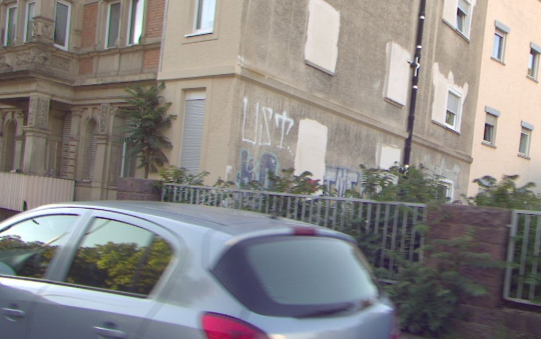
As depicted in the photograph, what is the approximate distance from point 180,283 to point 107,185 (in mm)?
14590

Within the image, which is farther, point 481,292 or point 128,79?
point 128,79

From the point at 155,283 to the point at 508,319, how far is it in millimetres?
4760

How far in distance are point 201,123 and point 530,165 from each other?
18.5 m

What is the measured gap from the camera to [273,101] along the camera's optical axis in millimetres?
14267

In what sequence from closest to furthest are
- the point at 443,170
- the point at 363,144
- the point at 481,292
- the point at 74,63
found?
the point at 481,292 < the point at 363,144 < the point at 74,63 < the point at 443,170

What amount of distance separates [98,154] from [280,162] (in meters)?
5.62

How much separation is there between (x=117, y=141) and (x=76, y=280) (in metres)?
14.1

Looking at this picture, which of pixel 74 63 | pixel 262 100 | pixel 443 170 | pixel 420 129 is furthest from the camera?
pixel 443 170

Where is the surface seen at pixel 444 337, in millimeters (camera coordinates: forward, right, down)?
(6446, 2141, 1973)

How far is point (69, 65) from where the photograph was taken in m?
18.3

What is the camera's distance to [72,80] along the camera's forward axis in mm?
18215

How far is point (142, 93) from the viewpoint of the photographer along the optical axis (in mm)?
15040

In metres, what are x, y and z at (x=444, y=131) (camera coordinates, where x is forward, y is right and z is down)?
(21.07, 6.75, -1.48)

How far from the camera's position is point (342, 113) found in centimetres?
1613

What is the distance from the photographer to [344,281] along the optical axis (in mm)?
3031

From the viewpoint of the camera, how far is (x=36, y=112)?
685 inches

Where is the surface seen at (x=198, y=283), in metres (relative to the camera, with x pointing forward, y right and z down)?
(2.59, -0.32, 0.50)

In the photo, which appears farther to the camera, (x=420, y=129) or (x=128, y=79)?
(x=420, y=129)

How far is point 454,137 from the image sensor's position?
71.2ft

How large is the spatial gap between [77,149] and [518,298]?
14.8m

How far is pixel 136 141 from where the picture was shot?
48.9ft

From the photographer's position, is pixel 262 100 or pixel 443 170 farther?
pixel 443 170
